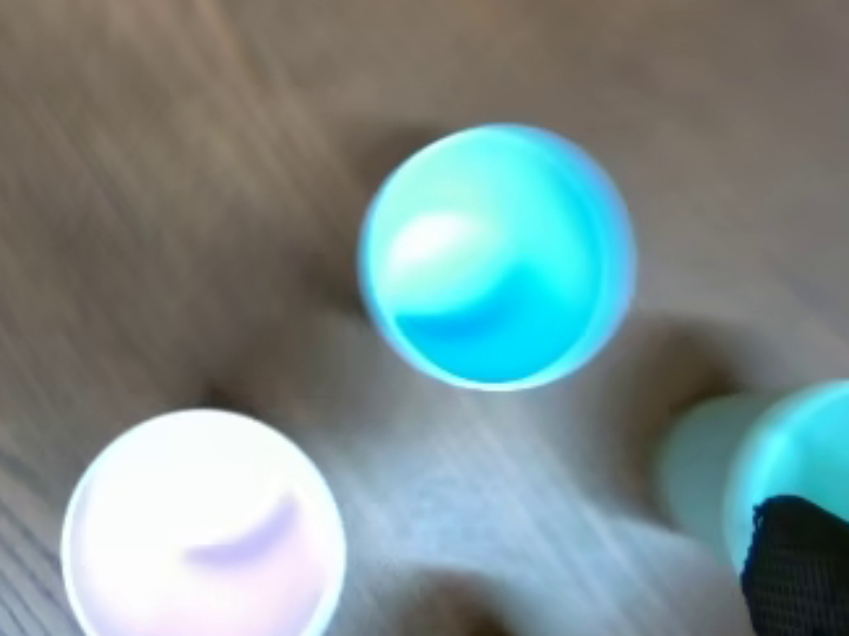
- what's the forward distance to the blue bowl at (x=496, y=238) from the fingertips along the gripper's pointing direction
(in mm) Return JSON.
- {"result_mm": 223}
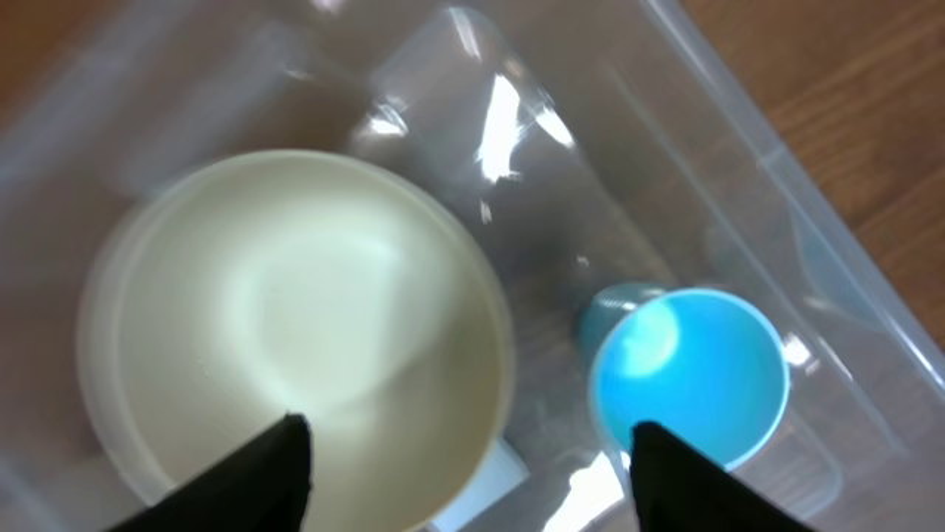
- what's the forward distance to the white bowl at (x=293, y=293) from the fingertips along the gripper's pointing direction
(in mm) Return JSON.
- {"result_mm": 144}
